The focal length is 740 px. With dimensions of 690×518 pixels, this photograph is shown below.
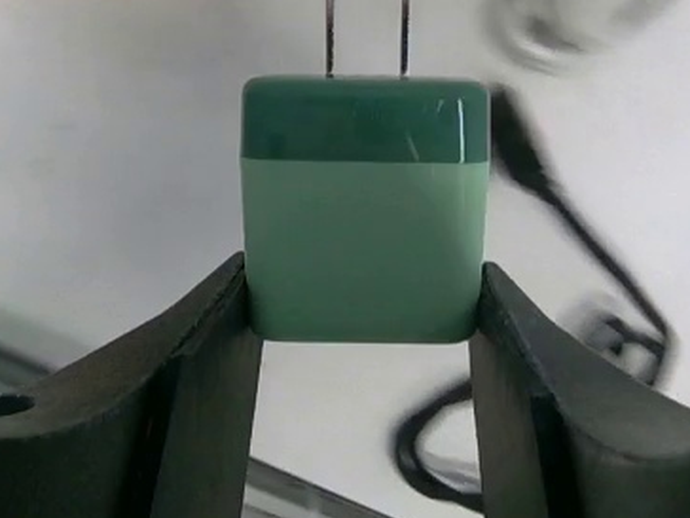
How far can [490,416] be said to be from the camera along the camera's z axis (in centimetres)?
11.8

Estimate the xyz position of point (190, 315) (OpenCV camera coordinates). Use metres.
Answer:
(-0.022, 0.008, 0.110)

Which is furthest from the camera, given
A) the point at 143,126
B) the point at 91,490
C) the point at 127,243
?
the point at 127,243

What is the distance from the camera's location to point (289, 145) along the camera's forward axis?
12.1 centimetres

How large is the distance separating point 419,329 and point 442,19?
0.19 metres

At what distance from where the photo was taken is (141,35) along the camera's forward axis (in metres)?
0.26

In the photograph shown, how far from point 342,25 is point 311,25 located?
0.01 m

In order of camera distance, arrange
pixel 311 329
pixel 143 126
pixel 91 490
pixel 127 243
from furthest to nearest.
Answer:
pixel 127 243 → pixel 143 126 → pixel 311 329 → pixel 91 490

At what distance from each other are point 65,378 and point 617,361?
392 millimetres

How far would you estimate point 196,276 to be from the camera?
0.32 m

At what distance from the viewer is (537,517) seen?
0.257 ft

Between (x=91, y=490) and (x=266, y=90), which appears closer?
(x=91, y=490)

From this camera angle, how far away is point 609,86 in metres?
0.33

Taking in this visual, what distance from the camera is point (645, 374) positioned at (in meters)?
0.44

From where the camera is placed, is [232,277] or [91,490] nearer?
[91,490]

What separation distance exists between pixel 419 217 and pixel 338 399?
26.6 centimetres

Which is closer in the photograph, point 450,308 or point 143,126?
point 450,308

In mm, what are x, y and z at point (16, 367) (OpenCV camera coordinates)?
(-131, 43, 312)

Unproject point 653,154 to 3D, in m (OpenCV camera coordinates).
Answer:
(0.155, -0.052, 0.360)

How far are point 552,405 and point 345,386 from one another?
30.2cm

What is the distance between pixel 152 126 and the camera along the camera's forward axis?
27.7 cm

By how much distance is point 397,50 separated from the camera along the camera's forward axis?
28.9 cm

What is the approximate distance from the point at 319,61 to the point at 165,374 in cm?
21.3
